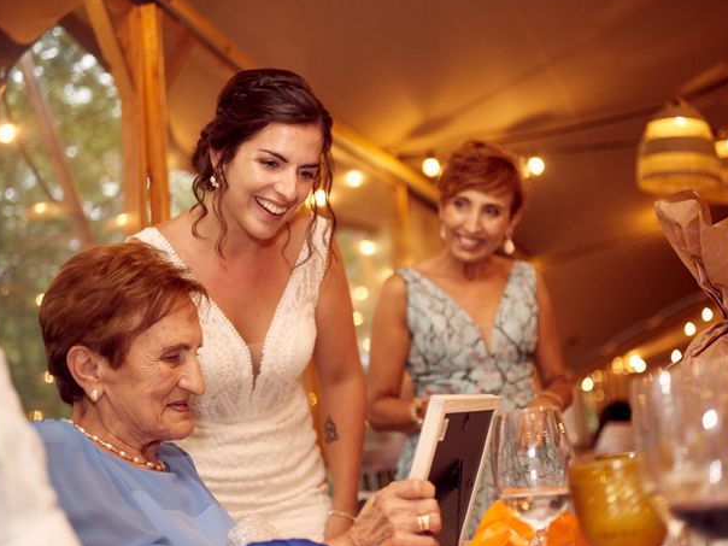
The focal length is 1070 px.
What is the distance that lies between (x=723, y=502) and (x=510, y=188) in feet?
7.35

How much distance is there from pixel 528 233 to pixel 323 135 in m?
3.29

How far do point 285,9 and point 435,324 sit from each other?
170 centimetres

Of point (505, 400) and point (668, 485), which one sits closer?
point (668, 485)

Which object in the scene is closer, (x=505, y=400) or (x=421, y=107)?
(x=505, y=400)

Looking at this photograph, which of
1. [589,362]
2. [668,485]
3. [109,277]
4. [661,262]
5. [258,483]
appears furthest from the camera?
[589,362]

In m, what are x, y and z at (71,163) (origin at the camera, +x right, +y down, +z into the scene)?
(-0.90, -0.34, 3.30)

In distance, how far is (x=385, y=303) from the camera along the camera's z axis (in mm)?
3165

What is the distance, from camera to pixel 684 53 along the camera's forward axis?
4830mm

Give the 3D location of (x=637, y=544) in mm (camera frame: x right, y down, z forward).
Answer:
(282, 280, 1101)

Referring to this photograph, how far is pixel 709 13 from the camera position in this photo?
4565 mm

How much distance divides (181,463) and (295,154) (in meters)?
0.77

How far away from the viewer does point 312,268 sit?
2527 millimetres

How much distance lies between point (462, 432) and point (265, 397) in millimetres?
942

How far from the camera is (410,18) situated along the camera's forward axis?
4528 mm

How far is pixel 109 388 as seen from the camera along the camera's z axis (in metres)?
1.60

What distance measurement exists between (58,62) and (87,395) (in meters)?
1.91

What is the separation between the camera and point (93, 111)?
3390mm

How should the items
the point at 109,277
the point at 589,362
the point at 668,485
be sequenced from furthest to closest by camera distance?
the point at 589,362 → the point at 109,277 → the point at 668,485

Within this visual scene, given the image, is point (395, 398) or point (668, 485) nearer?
point (668, 485)

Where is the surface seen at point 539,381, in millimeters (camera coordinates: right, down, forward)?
(570, 352, 3472)

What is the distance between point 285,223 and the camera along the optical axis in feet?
8.20

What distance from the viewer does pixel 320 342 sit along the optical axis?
2.53 m
